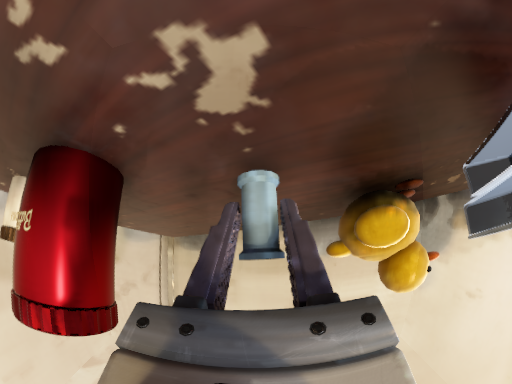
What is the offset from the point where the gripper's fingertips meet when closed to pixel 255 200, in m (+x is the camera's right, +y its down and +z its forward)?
(-0.004, -0.009, -0.024)

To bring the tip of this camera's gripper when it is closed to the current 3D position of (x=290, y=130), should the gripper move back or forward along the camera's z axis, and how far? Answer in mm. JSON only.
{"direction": "back", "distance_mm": 43}

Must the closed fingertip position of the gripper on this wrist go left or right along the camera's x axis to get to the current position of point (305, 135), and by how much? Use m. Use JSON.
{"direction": "right", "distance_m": 0.028}

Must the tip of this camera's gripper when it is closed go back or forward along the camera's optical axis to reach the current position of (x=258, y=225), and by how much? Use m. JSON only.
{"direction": "back", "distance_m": 0.030}

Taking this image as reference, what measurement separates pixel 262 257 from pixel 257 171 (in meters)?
0.06

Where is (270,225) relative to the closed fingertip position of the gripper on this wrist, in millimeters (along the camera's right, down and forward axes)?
(6, 8, -28)

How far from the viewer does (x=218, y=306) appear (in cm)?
7.7

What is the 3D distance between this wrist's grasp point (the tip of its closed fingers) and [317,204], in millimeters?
141

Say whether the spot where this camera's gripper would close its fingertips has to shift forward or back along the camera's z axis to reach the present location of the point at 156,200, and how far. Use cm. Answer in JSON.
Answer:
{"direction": "forward", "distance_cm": 7.3}

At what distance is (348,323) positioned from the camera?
1.87 inches

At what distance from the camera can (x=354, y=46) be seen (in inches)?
2.59

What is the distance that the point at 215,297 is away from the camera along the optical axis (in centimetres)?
7.6

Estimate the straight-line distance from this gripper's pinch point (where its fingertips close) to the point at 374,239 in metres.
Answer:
0.12

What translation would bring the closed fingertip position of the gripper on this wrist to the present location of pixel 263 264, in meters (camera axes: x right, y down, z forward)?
(0.013, 0.143, 0.276)

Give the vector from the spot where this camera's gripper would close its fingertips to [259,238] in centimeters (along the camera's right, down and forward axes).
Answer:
(-0.1, 1.6, -3.2)

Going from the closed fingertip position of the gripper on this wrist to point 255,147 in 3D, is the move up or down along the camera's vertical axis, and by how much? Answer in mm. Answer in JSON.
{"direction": "up", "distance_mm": 44}

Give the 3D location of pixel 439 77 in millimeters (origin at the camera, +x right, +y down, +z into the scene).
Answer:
(96, -60, 70)

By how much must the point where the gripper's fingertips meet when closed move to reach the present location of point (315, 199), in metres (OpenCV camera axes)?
(0.071, -0.005, 0.093)

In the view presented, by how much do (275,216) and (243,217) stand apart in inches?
0.87

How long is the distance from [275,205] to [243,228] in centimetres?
2.7
